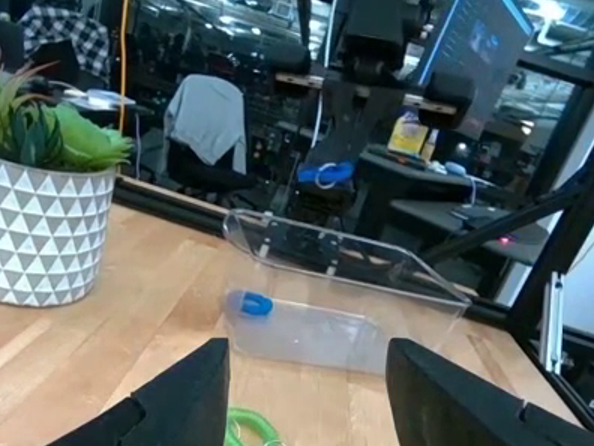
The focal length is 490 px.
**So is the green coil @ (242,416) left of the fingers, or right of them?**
Left

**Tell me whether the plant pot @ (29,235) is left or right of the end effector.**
Left

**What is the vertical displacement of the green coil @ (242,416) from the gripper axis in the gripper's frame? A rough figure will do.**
174mm down

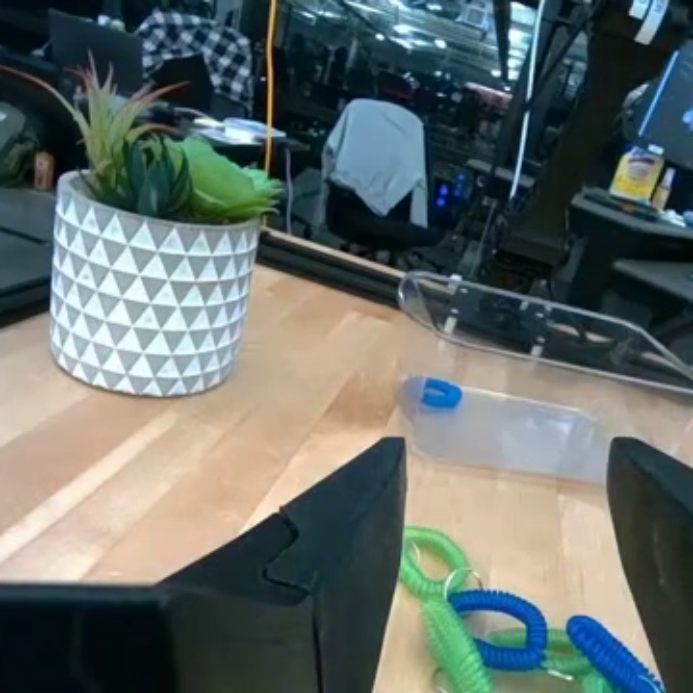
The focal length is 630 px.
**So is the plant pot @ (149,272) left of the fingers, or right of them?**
Left

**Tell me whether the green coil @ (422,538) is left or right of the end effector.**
Left

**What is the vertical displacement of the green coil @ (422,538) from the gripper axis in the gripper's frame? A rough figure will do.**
174mm down

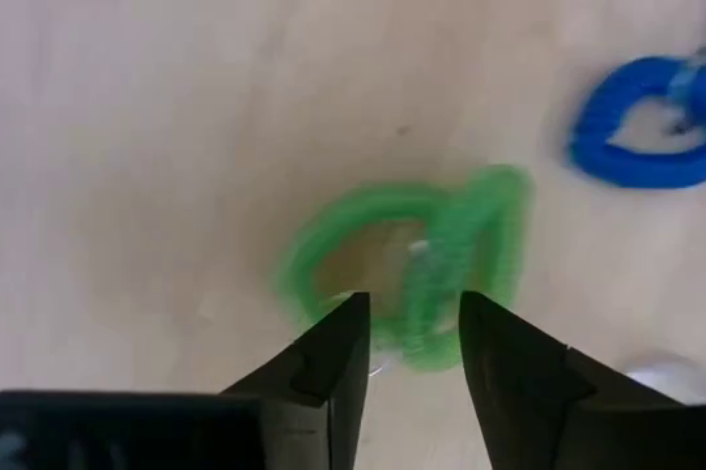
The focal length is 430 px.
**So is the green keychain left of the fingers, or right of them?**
Right

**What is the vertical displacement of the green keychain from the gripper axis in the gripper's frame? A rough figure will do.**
23mm up

